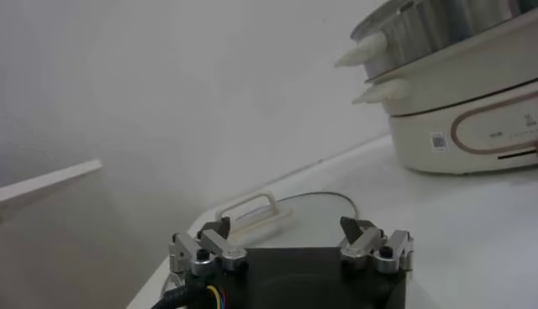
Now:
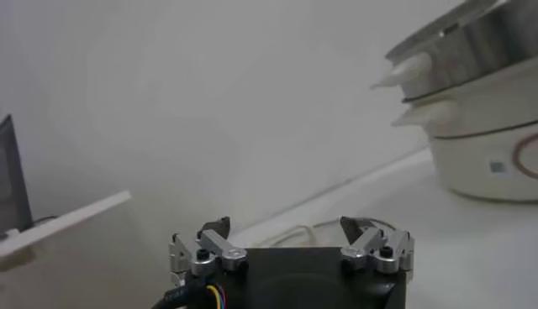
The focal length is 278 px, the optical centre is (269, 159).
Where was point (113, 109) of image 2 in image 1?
[87, 77]
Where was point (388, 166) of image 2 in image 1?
[358, 148]
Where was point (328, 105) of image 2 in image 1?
[304, 85]
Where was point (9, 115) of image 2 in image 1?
out of view
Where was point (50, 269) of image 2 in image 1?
[19, 237]
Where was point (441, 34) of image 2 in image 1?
[398, 12]
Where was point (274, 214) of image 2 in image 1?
[247, 190]
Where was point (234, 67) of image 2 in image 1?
[212, 42]
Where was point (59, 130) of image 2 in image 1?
[29, 96]
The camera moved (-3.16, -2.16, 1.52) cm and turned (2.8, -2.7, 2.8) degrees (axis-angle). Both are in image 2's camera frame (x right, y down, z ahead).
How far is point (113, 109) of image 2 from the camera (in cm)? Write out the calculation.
Same point in image 1: (87, 77)
Lens distortion: small
With the camera's turn undone = (87, 77) rotated by (-2.8, 2.7, -2.8) degrees = (104, 102)
Disparity in x = 104 - 113 = -9 px, too small to triangulate
Depth by eye ≈ 71.2 cm
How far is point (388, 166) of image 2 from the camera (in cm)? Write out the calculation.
Same point in image 1: (358, 148)
Lens distortion: small
With the camera's turn undone = (358, 148) rotated by (-2.8, 2.7, -2.8) degrees = (372, 157)
Disparity in x = 372 - 388 = -16 px
Pixels from centre = 372 - 269 = 103 px
Depth = (focal length × move right - pixels from centre × move ahead) / disparity = (278 × (-3.16) - 103 × 1.52) / (-16) = (-878.48 - 156.56) / (-16) = -1035.04 / (-16) = 64.7 cm
